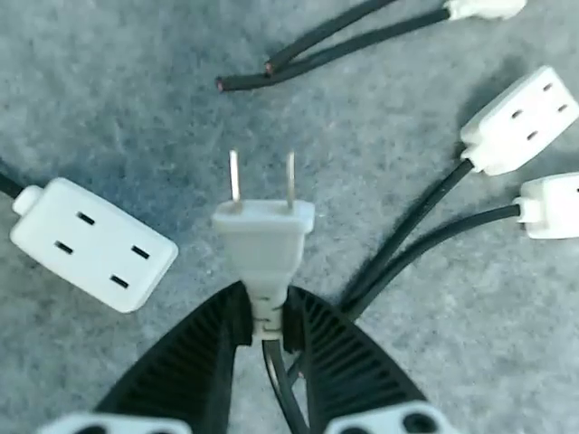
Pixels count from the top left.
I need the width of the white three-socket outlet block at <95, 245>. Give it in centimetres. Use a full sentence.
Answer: The width across the white three-socket outlet block at <95, 245> works out to 3.0 centimetres.
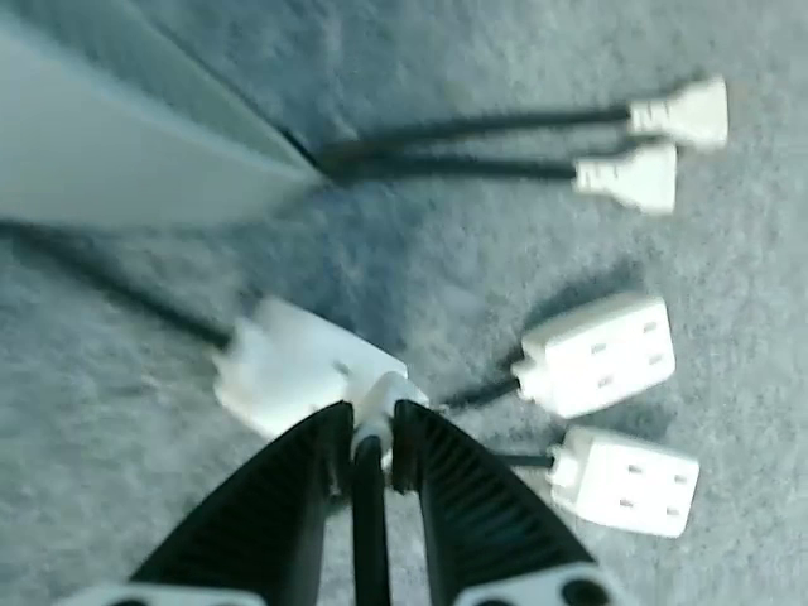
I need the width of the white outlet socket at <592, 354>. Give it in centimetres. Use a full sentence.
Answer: The width across the white outlet socket at <592, 354> works out to 3.5 centimetres.
